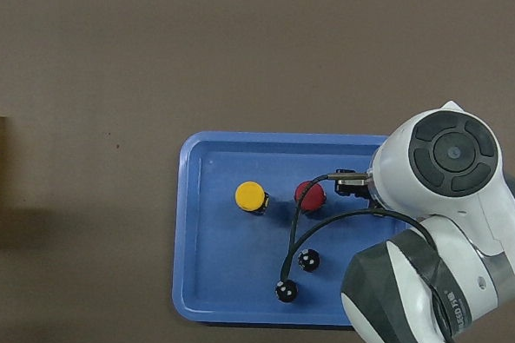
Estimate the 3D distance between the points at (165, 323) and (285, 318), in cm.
17.2
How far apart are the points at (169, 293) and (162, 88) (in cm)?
30.1
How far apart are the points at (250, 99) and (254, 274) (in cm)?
25.7
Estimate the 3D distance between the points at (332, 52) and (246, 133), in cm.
17.6
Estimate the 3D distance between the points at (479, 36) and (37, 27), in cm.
65.7
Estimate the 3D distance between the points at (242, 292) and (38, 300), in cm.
28.7
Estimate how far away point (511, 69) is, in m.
0.880
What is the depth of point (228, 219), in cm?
85.2
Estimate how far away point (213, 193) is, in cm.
85.3
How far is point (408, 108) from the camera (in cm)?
87.5
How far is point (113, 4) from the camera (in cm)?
88.9
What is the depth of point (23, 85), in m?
0.876
